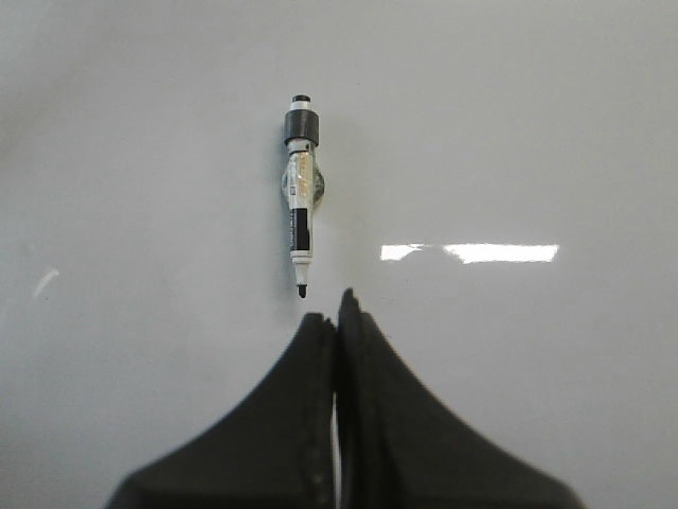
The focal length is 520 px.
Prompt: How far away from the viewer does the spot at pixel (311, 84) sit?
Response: As far as I can tell, the spot at pixel (311, 84) is 15.2 inches from the camera.

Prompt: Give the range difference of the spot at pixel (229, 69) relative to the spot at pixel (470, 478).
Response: Relative to the camera, the spot at pixel (229, 69) is deeper than the spot at pixel (470, 478) by 12.9 inches.

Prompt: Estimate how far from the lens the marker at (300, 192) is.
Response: From where the picture was taken, the marker at (300, 192) is about 13.7 inches away.

